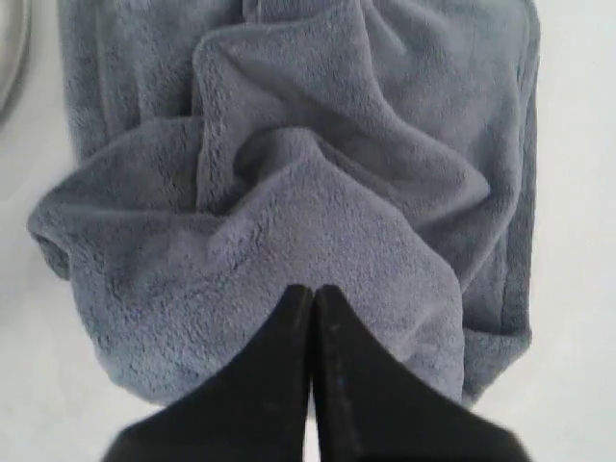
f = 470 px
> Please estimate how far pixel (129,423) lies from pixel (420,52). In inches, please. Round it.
11 inches
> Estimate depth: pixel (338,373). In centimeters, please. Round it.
The camera is 8 centimeters from pixel (338,373).
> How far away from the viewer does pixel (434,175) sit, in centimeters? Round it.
Estimated at 29 centimeters.
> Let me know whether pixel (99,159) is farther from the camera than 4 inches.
Yes.
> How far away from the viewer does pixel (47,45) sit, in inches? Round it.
That's 10 inches.
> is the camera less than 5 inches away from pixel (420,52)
No.
